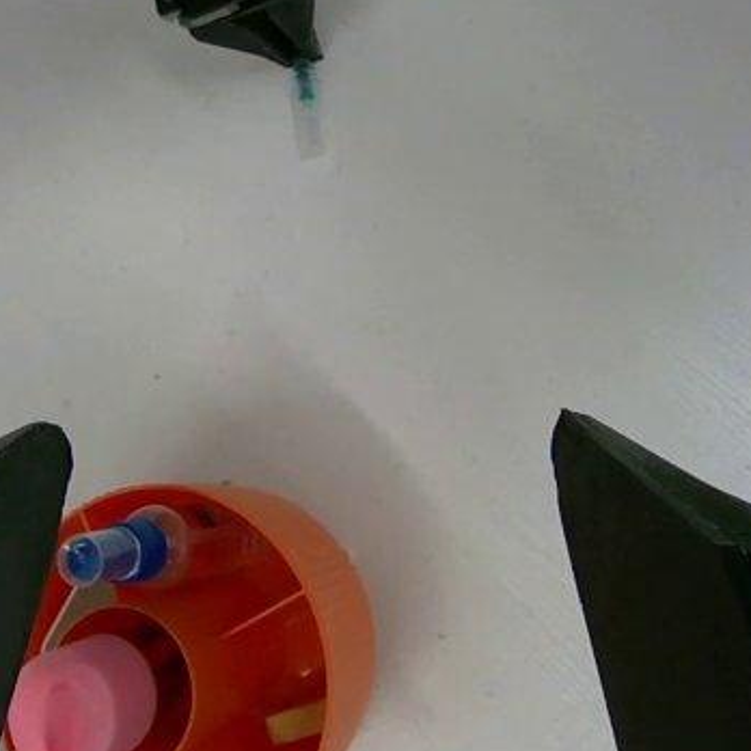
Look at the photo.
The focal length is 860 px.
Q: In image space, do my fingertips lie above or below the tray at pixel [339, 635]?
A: above
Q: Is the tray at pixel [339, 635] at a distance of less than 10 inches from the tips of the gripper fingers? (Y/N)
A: Y
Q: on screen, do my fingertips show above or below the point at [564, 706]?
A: above
